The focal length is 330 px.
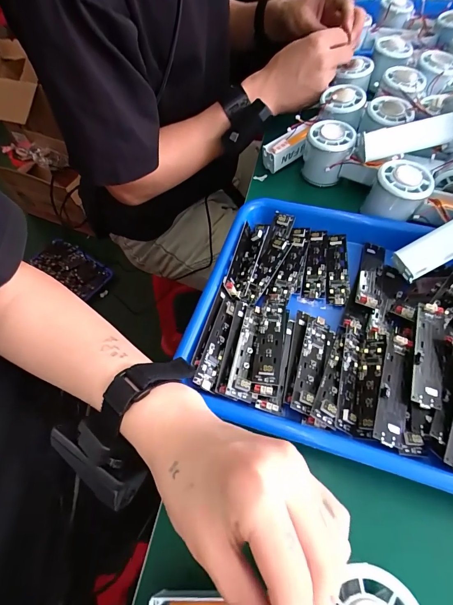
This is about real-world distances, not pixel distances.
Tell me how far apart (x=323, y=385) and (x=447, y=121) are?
13.00 inches

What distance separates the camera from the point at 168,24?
401mm

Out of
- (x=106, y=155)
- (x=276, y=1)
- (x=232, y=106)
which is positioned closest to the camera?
(x=106, y=155)

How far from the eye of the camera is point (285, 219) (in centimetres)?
37.0

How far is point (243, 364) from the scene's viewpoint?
28.9 cm

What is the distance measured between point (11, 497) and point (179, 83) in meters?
0.484

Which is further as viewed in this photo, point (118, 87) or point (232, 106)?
point (232, 106)

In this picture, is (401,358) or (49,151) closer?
(401,358)

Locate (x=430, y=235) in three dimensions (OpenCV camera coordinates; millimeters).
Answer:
(202, -66, 327)

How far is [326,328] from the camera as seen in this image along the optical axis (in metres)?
0.314

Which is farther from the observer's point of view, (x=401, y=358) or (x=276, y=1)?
(x=276, y=1)

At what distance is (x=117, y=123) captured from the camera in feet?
1.280

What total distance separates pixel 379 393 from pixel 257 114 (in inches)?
14.41

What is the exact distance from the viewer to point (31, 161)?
4.139 ft

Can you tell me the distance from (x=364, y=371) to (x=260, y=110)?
0.345 meters

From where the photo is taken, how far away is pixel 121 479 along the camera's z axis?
21.5 cm

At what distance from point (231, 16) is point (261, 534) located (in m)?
0.796

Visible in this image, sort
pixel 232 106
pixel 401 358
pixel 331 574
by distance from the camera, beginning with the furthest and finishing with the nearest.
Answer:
pixel 232 106 > pixel 401 358 > pixel 331 574

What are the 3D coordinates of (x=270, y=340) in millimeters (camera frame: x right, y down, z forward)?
(40, 35, 300)

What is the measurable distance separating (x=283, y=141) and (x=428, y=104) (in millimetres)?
191

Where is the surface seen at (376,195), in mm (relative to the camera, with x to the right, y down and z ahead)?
(165, -118, 363)

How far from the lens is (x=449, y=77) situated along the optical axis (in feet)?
1.563

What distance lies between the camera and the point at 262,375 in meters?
0.278
